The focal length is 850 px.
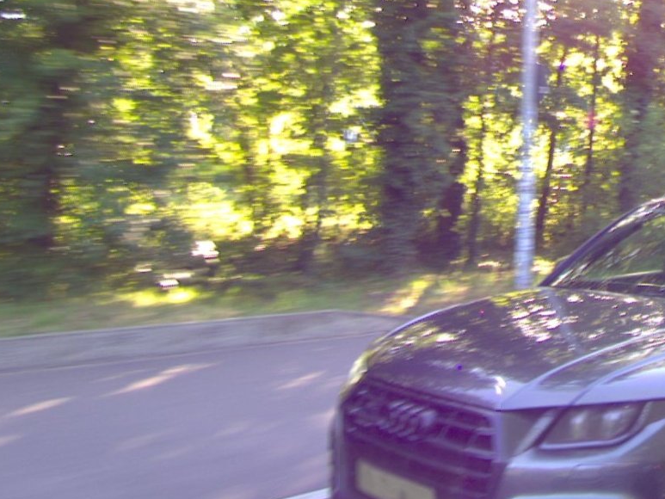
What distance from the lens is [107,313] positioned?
32.6ft

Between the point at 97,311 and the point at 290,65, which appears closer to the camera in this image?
the point at 97,311

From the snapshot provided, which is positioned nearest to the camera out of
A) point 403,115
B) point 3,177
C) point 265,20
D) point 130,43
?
point 3,177

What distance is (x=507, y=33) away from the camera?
13.8 meters

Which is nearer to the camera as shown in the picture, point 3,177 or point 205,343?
point 205,343

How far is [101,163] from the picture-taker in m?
10.5

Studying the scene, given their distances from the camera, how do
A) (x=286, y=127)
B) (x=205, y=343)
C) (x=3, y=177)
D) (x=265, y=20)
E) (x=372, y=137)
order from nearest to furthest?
(x=205, y=343), (x=3, y=177), (x=372, y=137), (x=265, y=20), (x=286, y=127)

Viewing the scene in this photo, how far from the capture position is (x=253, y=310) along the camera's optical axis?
10244mm

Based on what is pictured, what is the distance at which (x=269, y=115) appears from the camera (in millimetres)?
19720

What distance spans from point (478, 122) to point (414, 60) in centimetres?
655

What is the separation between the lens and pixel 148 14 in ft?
34.0

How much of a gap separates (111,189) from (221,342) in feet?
7.02

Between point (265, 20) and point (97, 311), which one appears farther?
point (265, 20)

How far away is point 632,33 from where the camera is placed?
47.6 feet

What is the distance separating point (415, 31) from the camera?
1338 centimetres

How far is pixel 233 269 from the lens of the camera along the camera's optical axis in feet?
50.7

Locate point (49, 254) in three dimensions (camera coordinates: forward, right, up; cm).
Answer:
(1045, -308, -3)

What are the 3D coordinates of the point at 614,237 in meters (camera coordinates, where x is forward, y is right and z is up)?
(4.55, 1.56, 0.06)

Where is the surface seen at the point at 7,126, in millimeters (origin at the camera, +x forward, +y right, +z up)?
(9469, -3205, 1213)

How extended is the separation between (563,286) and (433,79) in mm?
9882

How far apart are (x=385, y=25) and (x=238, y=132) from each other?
5.73 m

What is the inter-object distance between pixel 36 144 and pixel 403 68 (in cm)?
587

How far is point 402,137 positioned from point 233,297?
3.64m
